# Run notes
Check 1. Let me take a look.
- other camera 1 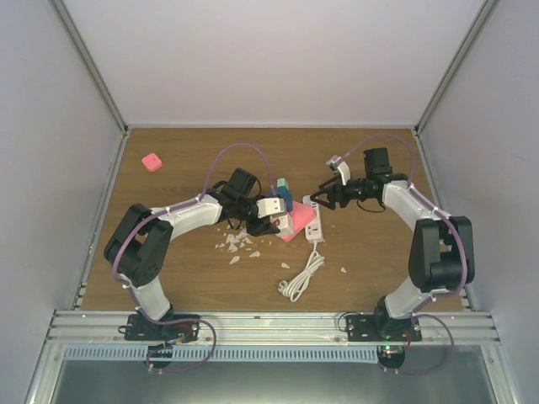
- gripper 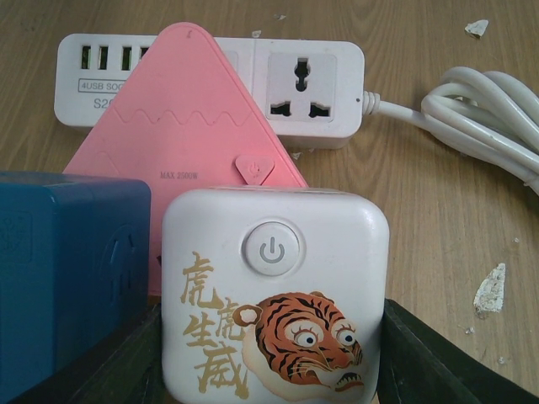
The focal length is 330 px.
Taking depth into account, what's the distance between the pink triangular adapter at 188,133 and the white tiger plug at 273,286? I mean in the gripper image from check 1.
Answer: The pink triangular adapter at 188,133 and the white tiger plug at 273,286 are 8 centimetres apart.
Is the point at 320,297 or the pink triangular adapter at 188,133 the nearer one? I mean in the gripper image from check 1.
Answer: Of the two, the point at 320,297 and the pink triangular adapter at 188,133, the one nearest the camera is the point at 320,297.
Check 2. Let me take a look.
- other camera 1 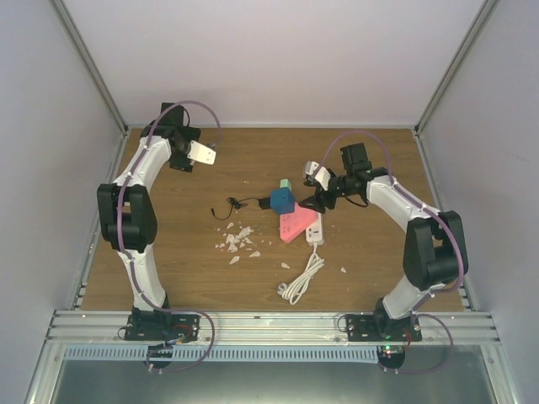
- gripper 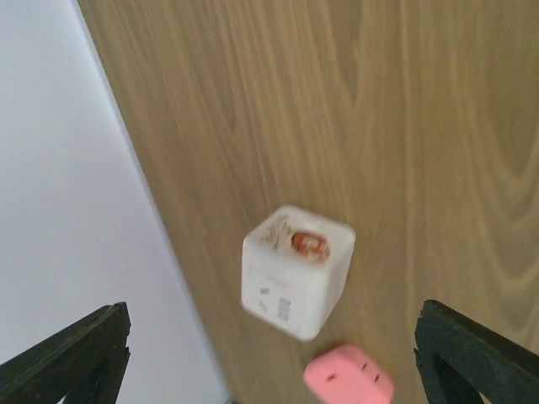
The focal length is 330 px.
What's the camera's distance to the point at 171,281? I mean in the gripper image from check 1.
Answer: The z-distance from the camera to the point at 171,281 is 8 centimetres.
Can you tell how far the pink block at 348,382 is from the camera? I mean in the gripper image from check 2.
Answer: In camera coordinates, the pink block at 348,382 has a depth of 26 centimetres.
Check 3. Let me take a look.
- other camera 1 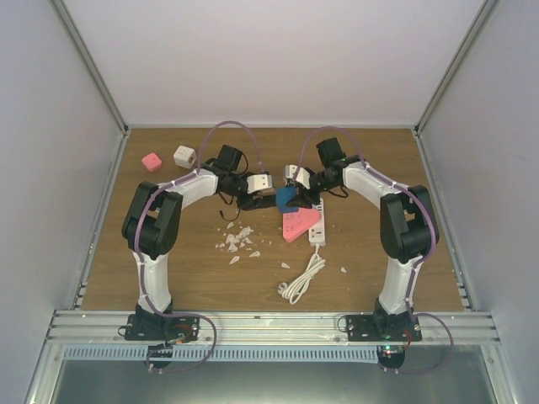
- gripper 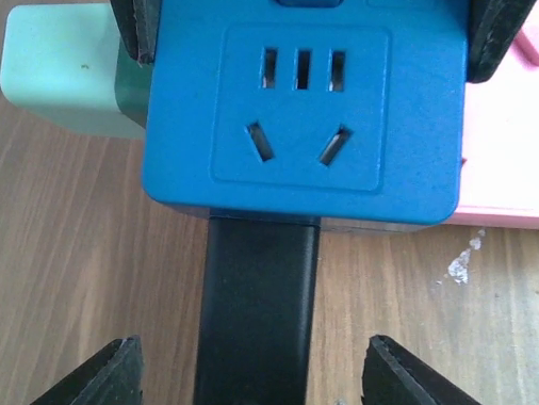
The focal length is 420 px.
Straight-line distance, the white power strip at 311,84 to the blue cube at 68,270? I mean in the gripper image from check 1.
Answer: The straight-line distance between the white power strip at 311,84 and the blue cube at 68,270 is 13 centimetres.
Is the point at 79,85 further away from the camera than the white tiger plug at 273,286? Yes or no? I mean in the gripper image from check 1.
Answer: yes
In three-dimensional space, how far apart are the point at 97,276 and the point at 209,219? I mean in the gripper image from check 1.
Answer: Measured point to point, the point at 97,276 and the point at 209,219 are 5 centimetres apart.
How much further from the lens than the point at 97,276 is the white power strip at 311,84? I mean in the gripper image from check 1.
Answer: Relative to the point at 97,276, the white power strip at 311,84 is further back by 6 centimetres.
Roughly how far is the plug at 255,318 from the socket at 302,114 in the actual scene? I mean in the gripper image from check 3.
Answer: As the crow flies, the plug at 255,318 to the socket at 302,114 is 5 centimetres.
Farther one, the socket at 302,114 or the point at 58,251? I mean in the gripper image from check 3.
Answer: Looking at the socket at 302,114 and the point at 58,251, the one further back is the point at 58,251.
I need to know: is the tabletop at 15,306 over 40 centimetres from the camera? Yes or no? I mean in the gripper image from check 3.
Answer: no
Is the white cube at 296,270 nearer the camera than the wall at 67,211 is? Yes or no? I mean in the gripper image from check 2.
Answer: yes
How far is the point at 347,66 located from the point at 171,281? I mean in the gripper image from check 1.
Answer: A straight line from the point at 347,66 to the point at 171,281 would be 14 centimetres long.
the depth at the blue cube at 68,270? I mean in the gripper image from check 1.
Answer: The distance from the camera to the blue cube at 68,270 comes out to 8 centimetres.
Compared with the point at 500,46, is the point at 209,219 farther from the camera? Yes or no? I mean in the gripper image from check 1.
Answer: no
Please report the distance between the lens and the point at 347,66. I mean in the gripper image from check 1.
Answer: The estimated depth of the point at 347,66 from the camera is 16 centimetres.
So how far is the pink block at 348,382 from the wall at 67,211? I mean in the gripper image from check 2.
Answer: In the real scene, the pink block at 348,382 and the wall at 67,211 are separated by 27 centimetres, point to point.
